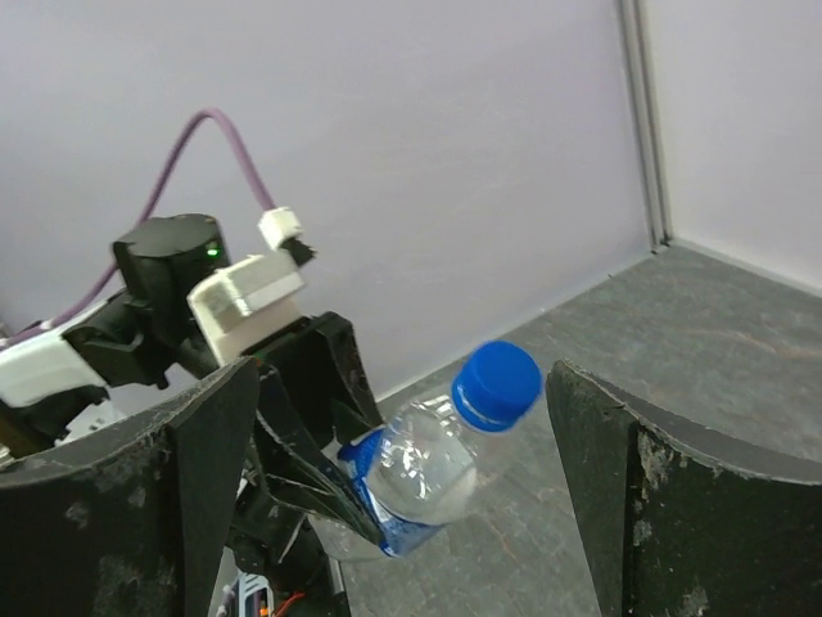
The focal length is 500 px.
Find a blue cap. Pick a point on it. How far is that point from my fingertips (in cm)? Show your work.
Where the fingertips would meet: pixel (401, 369), depth ≈ 14.9 cm
Blue cap: pixel (497, 384), depth ≈ 18.7 cm
Ahead = object depth − fingertip depth = 18.7 − 14.9 = 3.8 cm
Right of the fingertips ≈ 3.5 cm
Down from the fingertips ≈ 1.0 cm
Total distance = √(ahead² + right² + down²) = √(3.8² + 3.5² + 1.0²) = 5.3 cm
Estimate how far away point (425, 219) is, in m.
0.80
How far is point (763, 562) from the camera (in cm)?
6.2
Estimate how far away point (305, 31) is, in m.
0.65
